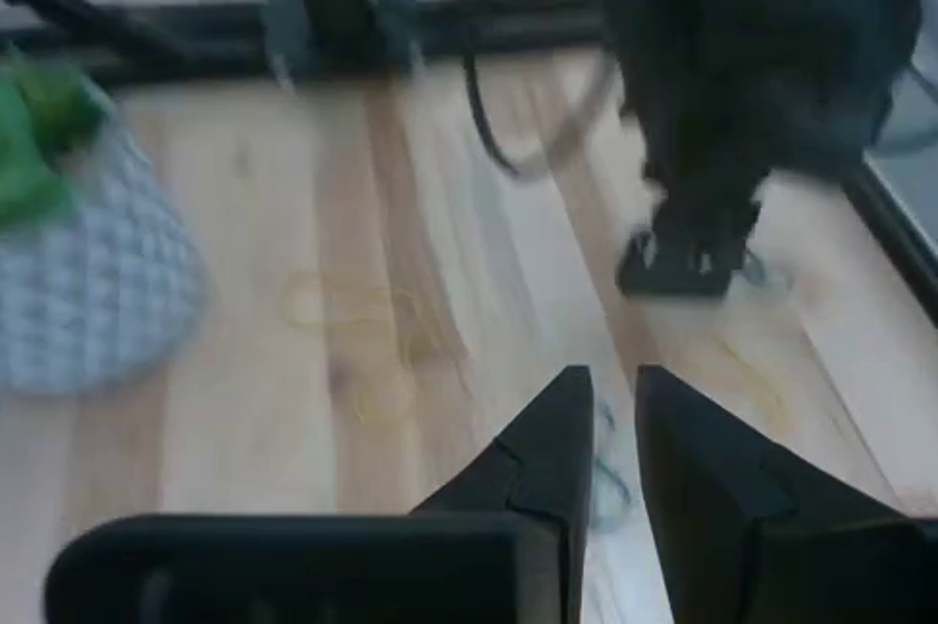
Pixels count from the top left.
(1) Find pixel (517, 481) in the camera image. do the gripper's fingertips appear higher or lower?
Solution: higher
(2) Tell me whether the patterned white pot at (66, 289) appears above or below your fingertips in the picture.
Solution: above
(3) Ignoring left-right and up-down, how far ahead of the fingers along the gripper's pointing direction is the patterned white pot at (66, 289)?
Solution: 17.4cm
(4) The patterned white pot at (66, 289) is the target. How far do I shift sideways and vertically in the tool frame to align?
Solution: 24.0cm left and 5.0cm down
